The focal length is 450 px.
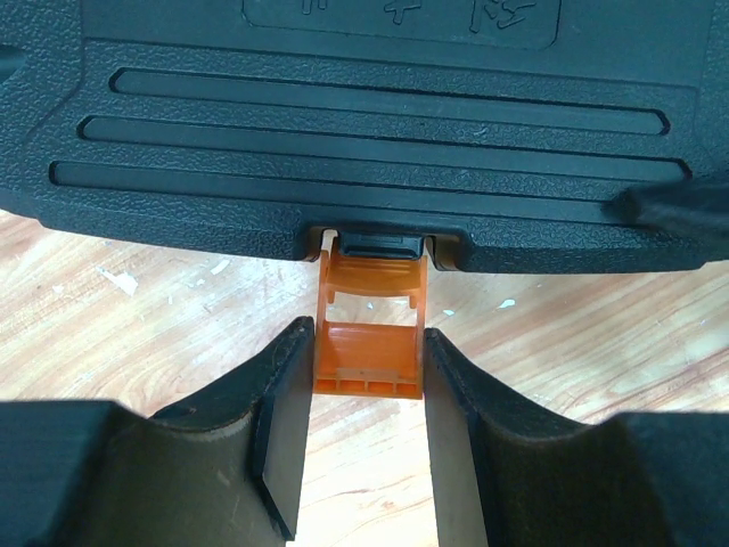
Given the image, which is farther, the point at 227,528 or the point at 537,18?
the point at 537,18

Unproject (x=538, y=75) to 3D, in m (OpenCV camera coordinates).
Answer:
(0.042, -0.051, 0.112)

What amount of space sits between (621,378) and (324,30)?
191mm

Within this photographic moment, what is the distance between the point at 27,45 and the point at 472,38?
0.360ft

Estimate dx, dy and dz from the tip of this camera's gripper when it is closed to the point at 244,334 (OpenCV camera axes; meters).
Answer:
(-0.055, 0.006, 0.044)

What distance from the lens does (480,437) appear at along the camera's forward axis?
6.4cm

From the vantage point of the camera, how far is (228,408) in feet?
0.248

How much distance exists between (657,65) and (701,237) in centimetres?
4.7

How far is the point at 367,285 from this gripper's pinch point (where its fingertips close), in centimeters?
1.9

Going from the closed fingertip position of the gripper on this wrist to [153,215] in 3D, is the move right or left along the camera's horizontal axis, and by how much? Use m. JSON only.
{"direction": "left", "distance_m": 0.057}

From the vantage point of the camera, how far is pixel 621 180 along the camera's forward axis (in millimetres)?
115

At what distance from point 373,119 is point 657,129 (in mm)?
74

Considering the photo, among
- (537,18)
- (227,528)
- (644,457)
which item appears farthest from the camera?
(537,18)

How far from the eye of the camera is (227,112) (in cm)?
11.3

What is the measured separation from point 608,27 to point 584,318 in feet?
0.404

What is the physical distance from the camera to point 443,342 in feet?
0.401

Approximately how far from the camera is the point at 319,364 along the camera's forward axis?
5.35 inches

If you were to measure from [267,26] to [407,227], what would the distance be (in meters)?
0.061

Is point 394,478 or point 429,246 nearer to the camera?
point 429,246

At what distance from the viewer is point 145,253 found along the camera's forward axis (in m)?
0.185

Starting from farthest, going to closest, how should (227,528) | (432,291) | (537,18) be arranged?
(432,291)
(537,18)
(227,528)

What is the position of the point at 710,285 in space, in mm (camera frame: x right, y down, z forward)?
(150, 4, 195)

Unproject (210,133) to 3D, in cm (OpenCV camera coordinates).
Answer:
(-4.1, -3.7, 11.3)

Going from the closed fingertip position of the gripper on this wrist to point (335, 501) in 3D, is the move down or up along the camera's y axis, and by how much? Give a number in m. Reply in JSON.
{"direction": "down", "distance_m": 0.089}

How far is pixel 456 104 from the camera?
0.372ft

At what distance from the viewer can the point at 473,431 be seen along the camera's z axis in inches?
2.67
